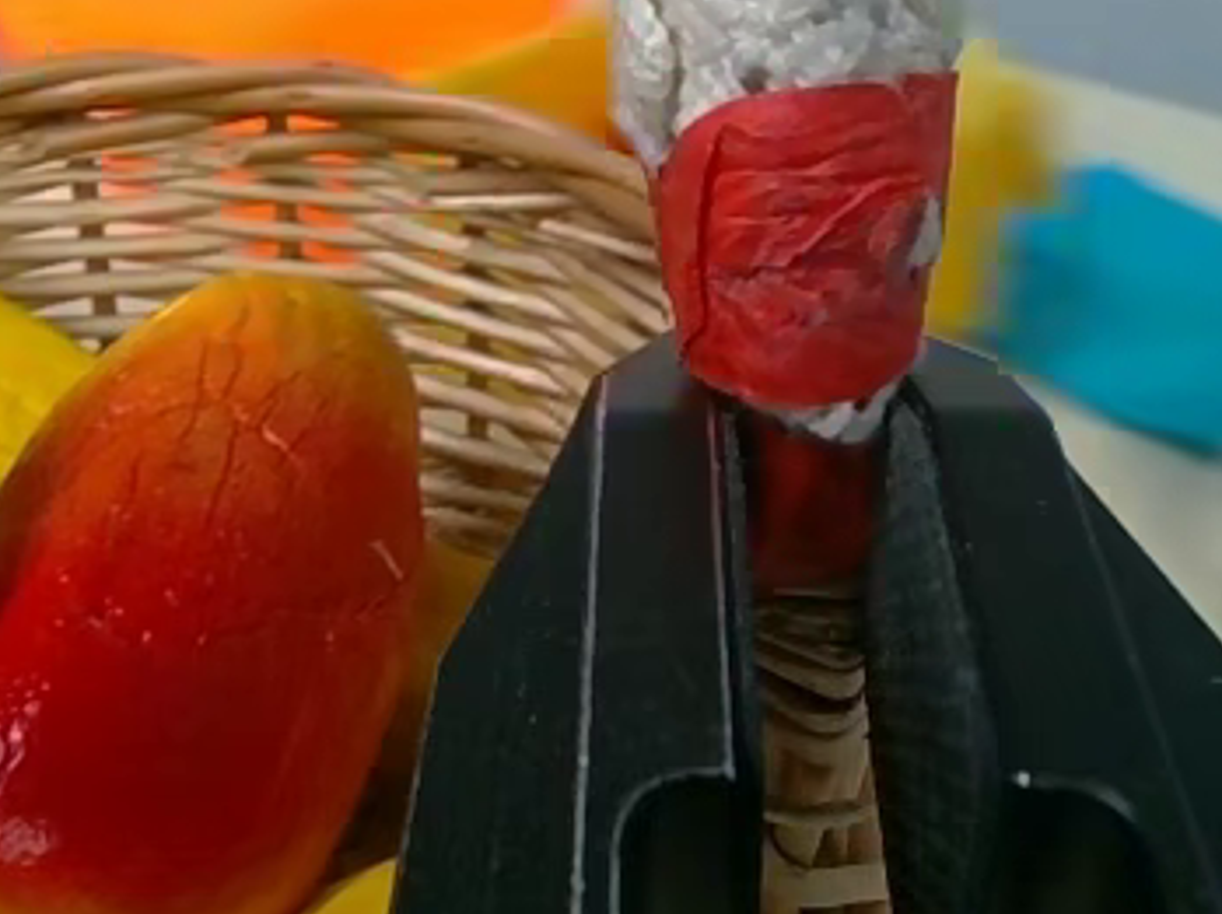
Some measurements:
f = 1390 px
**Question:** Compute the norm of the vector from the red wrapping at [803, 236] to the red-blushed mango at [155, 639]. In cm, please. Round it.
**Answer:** 8

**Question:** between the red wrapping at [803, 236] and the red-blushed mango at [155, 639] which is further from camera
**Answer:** red-blushed mango

